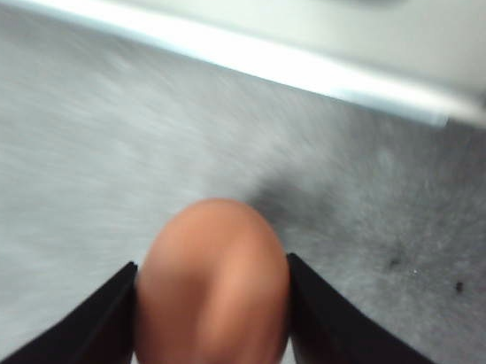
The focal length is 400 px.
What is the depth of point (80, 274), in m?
0.173
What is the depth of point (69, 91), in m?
0.188
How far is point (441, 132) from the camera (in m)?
0.154
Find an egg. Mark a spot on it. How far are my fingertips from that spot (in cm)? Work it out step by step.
Where the fingertips would meet: pixel (212, 270), depth ≈ 12.3 cm
Egg: pixel (213, 280), depth ≈ 9.7 cm
Forward = object depth - fingertip depth = 9.7 - 12.3 = -2.6 cm
Right of the fingertips ≈ 0.0 cm
Down from the fingertips ≈ -0.4 cm
Total distance = sqrt(forward^2 + right^2 + down^2) = sqrt((-2.6)^2 + 0.0^2 + (-0.4)^2) = 2.6 cm
